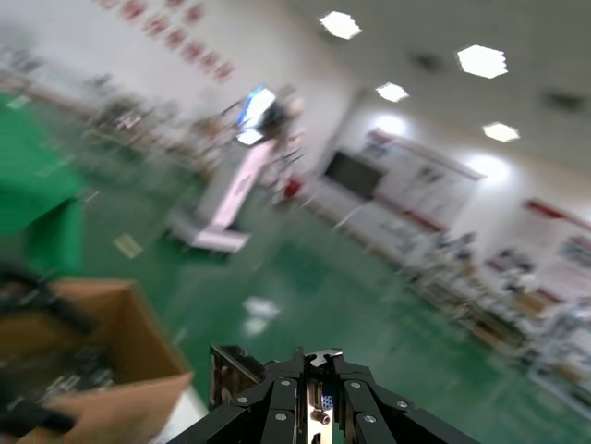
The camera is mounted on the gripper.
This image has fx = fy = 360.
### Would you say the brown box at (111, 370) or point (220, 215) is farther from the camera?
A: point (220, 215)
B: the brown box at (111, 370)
A: point (220, 215)

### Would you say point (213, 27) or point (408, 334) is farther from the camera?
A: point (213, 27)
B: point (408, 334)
A: point (213, 27)

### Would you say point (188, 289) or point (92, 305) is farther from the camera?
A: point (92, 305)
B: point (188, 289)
B: point (188, 289)

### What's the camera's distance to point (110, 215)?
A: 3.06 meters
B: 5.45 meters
A: 3.06 meters

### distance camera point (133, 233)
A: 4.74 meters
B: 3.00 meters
B: 3.00 meters

